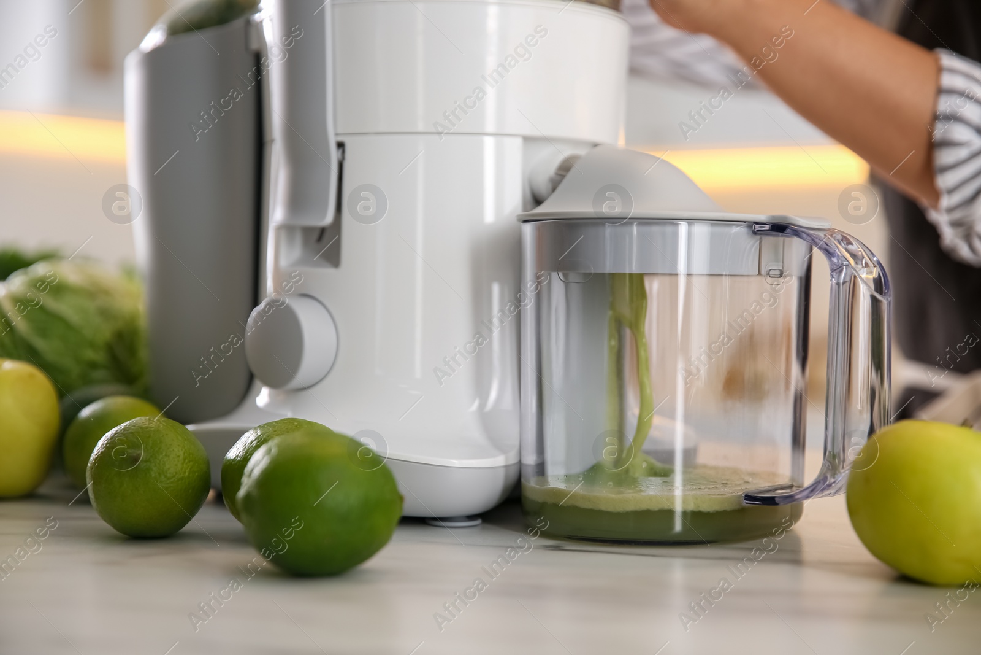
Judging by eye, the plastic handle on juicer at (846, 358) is 58.4 cm from the camera.
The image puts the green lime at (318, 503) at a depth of 52.1 cm.
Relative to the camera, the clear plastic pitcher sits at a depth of 59.2 cm.
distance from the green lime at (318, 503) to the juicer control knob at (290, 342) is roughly 11.9 cm
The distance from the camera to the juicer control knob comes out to 62.1 cm.
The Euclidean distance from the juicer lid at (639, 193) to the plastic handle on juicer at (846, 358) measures 11.0 cm.
